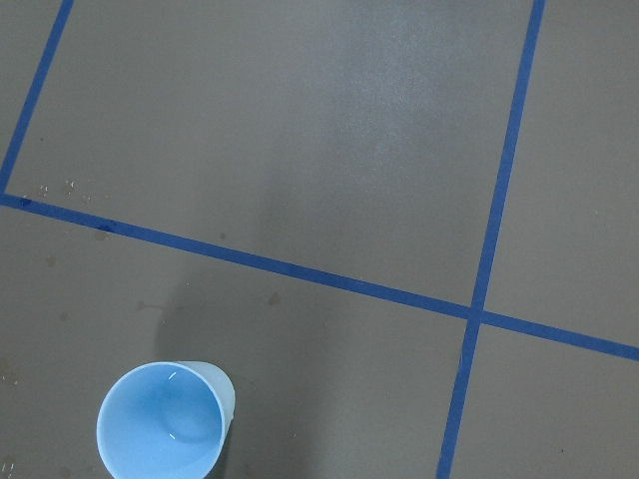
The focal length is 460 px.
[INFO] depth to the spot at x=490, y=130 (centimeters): 37.6
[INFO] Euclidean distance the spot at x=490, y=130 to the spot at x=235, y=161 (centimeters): 21.0
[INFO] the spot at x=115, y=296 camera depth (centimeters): 36.5
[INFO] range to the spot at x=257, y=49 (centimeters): 38.9
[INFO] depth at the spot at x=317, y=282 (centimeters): 36.3
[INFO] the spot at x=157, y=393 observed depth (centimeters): 34.0
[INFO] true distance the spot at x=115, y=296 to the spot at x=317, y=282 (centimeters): 16.0
